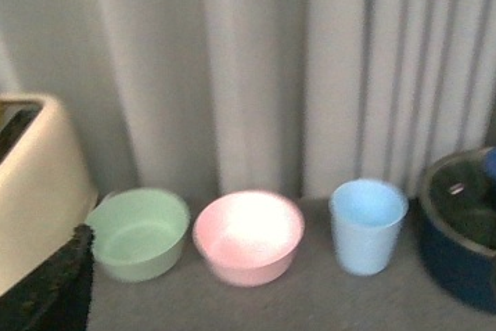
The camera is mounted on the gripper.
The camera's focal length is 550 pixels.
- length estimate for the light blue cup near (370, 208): 4.0 inches.
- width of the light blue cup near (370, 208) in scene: 2.6 inches.
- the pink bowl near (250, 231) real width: 4.5 inches.
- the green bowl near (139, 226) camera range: 25.7 inches.
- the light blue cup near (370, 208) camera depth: 23.6 inches.
